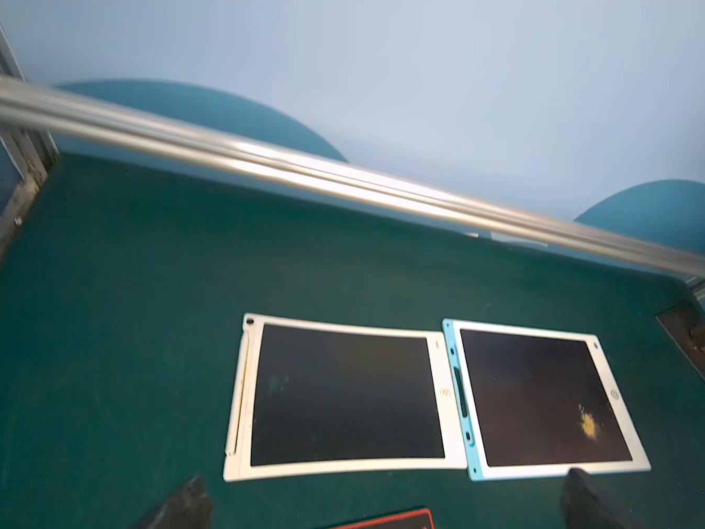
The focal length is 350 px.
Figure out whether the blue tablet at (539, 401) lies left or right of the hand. Right, that's it.
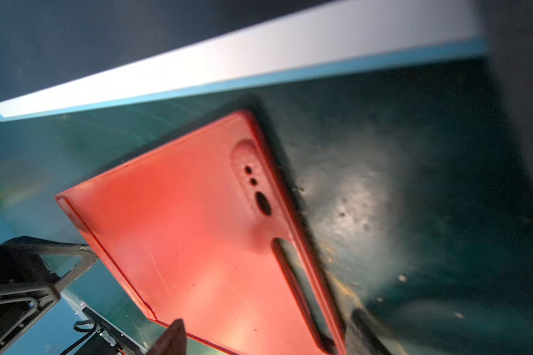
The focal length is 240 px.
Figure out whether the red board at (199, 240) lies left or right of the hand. Left, that's it.
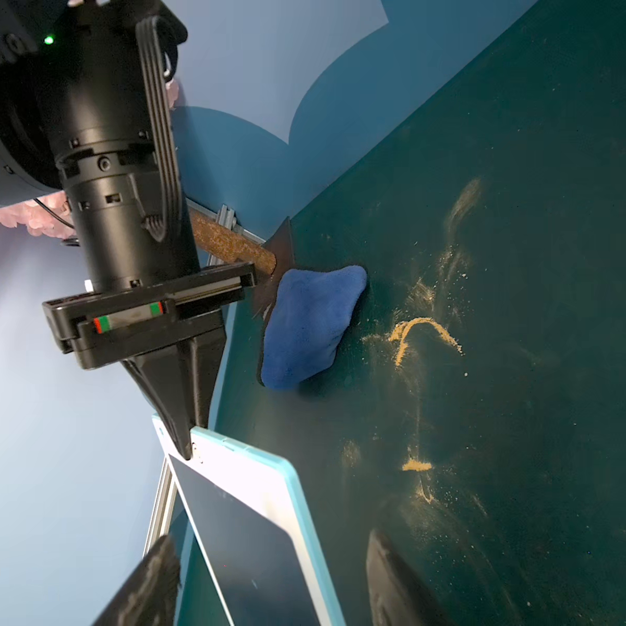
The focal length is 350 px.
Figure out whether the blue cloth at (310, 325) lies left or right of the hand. Right, that's it.
